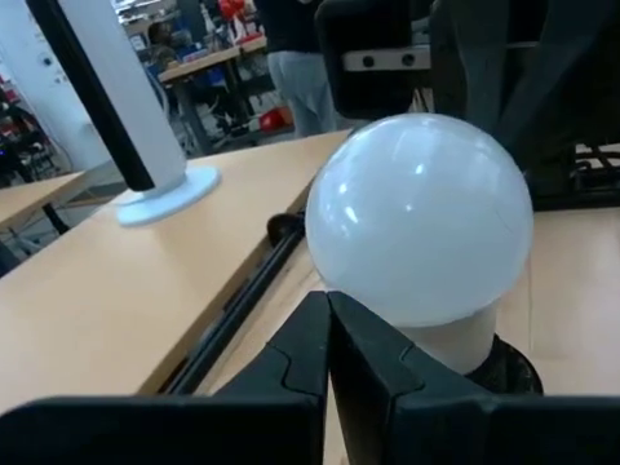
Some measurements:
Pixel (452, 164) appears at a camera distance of 4.3 in.
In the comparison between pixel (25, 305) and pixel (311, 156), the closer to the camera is pixel (25, 305).
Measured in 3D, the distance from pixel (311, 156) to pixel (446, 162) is 36.7 in.
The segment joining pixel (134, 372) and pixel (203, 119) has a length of 117.7 in.
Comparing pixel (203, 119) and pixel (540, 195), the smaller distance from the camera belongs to pixel (540, 195).
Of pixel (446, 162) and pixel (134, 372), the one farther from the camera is pixel (134, 372).
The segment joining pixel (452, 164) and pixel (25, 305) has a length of 37.6 in.
